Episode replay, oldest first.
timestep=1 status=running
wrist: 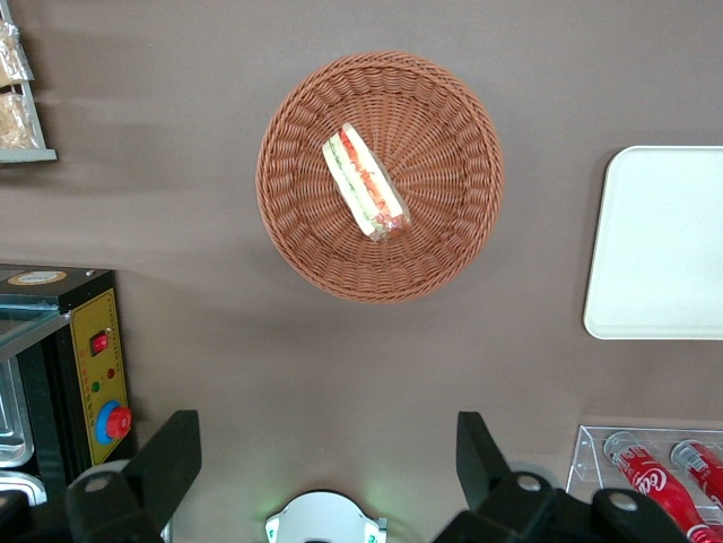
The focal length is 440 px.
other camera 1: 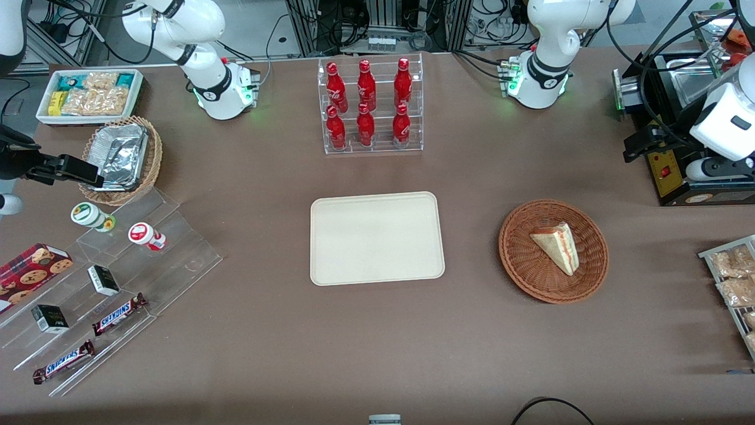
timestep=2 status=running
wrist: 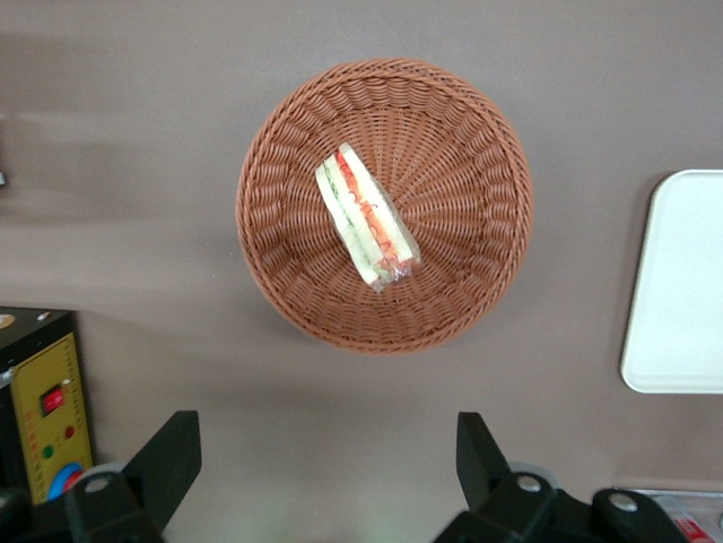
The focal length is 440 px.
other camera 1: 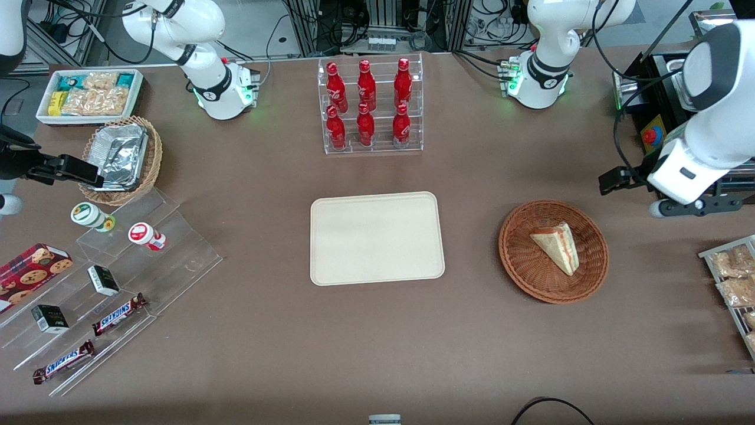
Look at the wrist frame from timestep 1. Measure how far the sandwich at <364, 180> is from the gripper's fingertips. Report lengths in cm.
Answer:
35.3 cm.
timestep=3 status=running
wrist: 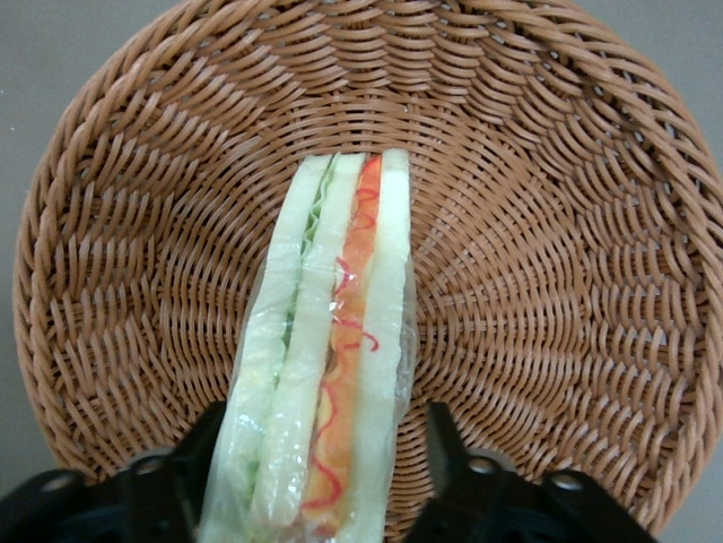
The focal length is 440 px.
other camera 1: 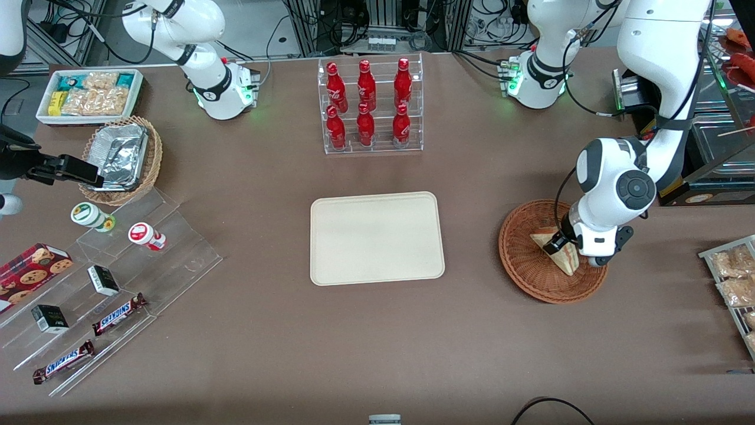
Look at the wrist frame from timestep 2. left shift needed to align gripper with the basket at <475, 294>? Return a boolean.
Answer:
False
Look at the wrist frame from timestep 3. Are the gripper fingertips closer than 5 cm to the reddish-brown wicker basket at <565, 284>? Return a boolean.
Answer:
False
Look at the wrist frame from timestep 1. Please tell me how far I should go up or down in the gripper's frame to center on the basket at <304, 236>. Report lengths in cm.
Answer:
Up by 3.6 cm.
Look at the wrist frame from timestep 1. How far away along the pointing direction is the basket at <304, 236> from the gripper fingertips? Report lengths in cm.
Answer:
42.0 cm.
